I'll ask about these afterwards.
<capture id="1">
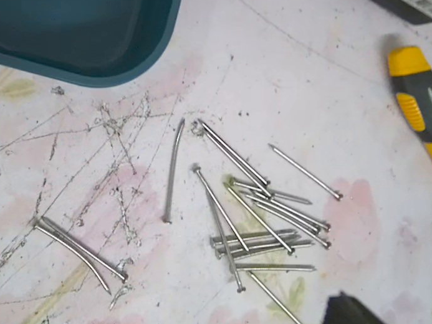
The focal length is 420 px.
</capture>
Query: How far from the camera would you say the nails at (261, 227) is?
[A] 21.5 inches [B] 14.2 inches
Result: [B] 14.2 inches
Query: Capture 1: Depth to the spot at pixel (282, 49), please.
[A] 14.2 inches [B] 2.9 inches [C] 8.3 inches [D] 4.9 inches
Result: [A] 14.2 inches
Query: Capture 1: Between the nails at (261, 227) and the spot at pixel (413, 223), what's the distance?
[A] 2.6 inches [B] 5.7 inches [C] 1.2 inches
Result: [B] 5.7 inches
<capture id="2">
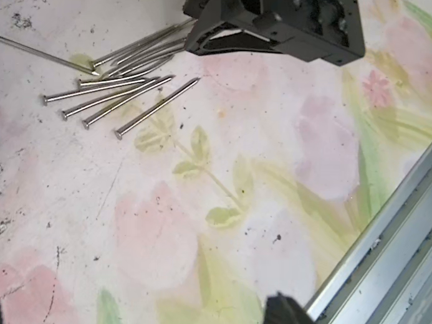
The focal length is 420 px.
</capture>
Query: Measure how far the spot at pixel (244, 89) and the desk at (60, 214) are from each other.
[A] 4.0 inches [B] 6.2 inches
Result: [B] 6.2 inches
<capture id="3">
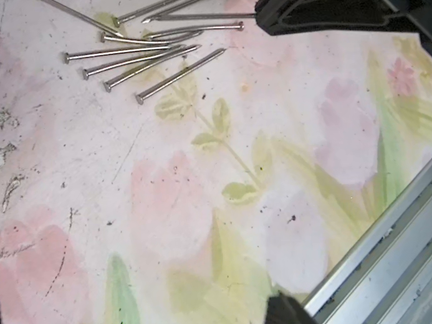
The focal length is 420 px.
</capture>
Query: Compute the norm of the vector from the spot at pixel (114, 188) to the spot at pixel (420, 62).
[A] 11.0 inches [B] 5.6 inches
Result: [A] 11.0 inches
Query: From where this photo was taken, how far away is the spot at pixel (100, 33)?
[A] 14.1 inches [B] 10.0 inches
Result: [B] 10.0 inches
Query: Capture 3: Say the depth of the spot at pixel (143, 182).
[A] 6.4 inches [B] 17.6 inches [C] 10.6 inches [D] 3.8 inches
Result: [C] 10.6 inches
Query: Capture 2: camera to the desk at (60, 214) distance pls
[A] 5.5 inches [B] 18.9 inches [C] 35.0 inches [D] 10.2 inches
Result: [D] 10.2 inches
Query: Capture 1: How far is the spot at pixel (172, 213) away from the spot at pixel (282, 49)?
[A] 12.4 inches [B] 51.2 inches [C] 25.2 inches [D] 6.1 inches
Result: [D] 6.1 inches
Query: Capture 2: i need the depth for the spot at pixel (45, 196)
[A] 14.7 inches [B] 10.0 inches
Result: [B] 10.0 inches
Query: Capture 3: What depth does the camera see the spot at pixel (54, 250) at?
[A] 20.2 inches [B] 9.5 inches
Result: [B] 9.5 inches
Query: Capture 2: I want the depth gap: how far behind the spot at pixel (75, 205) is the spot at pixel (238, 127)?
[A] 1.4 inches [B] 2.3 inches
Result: [B] 2.3 inches
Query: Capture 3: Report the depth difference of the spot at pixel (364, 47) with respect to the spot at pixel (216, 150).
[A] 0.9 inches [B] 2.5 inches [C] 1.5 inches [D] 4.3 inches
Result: [B] 2.5 inches
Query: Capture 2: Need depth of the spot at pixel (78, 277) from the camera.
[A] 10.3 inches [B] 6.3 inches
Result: [A] 10.3 inches
